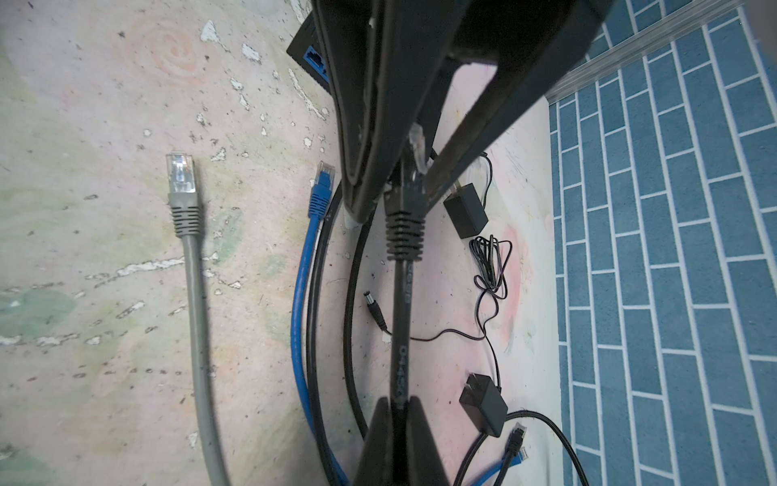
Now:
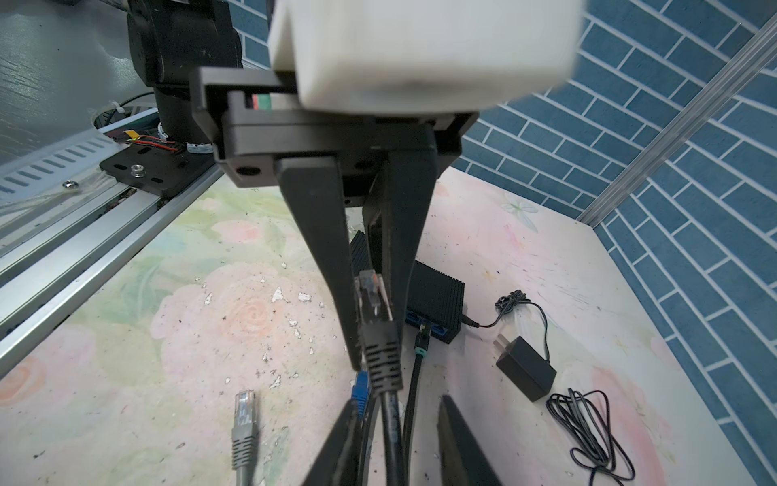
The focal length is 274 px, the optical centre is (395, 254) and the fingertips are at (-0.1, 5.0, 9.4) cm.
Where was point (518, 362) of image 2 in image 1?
[465, 205]
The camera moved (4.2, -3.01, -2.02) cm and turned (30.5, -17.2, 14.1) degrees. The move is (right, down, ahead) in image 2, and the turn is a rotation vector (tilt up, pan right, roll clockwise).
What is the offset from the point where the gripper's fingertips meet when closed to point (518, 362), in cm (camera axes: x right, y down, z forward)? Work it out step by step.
Match in image 1: (465, 205)
Lens distortion: small
Without the rotation = (465, 205) rotated by (-30.5, 17.2, -14.1) degrees = (571, 328)
Parallax in x = 571 - 518 = 53 px
Pixels from centre = 571 - 395 = 176 px
Depth = (focal length × move right - pixels from centre × move ahead) / parallax = (274 × 4.2 - 176 × (-2.02)) / 53 = (1150.8 - (-355.52)) / 53 = 1506.32 / 53 = 28.4 cm
Right of the camera ≈ 12.8 cm
Down from the camera ≈ 10.5 cm
Offset = (right, down, depth) - fingertips = (12.8, 10.5, 28.4) - (-0.1, 5.0, 9.4) = (12.9, 5.5, 19.0) cm
If I closed now, would that point be between the fingertips? no
